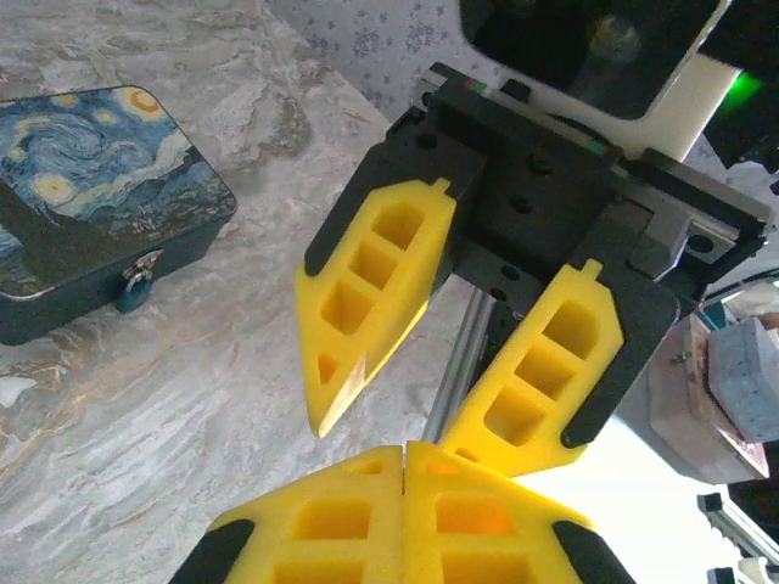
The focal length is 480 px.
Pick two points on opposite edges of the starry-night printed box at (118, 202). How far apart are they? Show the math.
True size ≈ 15.9 cm
Edge pixels: (118, 88), (118, 297)
Size in the image = 297 - 88 = 209 px
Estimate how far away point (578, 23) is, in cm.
8.6
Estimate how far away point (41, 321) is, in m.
0.30
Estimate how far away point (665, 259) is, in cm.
10.8
